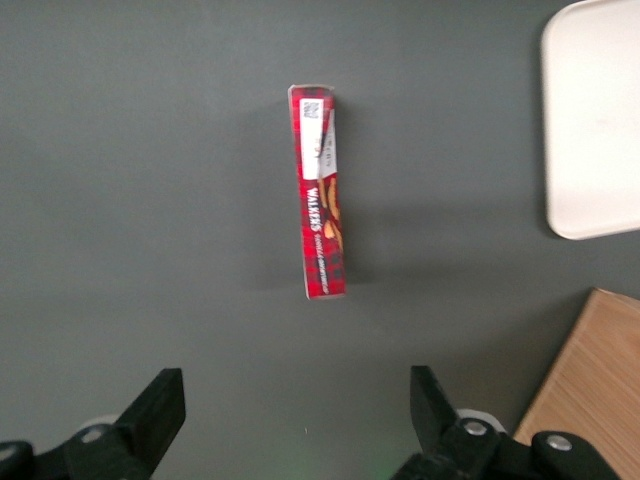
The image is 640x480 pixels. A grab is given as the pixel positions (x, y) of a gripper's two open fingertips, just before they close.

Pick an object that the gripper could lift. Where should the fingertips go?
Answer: [[291, 198], [335, 194]]

